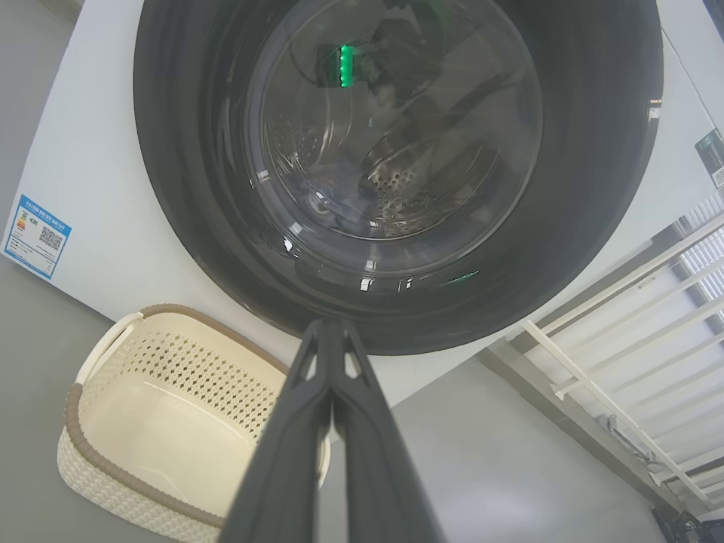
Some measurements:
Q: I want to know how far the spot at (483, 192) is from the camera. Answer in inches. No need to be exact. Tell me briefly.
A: The z-distance from the camera to the spot at (483, 192) is 15 in.
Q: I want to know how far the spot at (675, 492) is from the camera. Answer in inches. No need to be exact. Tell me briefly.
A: The z-distance from the camera to the spot at (675, 492) is 70 in.
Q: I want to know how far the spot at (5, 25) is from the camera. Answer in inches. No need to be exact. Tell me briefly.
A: The z-distance from the camera to the spot at (5, 25) is 28 in.
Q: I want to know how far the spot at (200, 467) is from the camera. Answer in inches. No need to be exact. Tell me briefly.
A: The z-distance from the camera to the spot at (200, 467) is 19 in.
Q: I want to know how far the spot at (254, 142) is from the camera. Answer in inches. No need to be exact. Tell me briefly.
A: The z-distance from the camera to the spot at (254, 142) is 15 in.
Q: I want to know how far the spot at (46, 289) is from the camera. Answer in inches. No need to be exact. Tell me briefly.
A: The z-distance from the camera to the spot at (46, 289) is 19 in.
